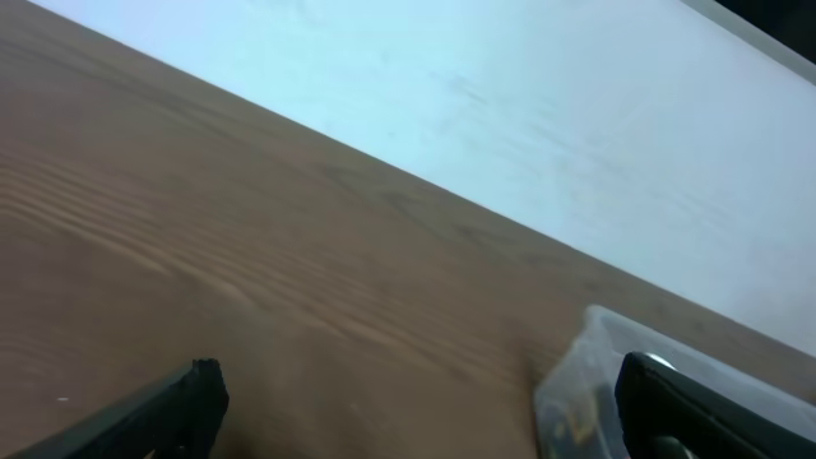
jaw alignment to the container at 576,409: right: 118 mm / down: 171 mm
the container at 576,409 depth (from camera): 292 mm
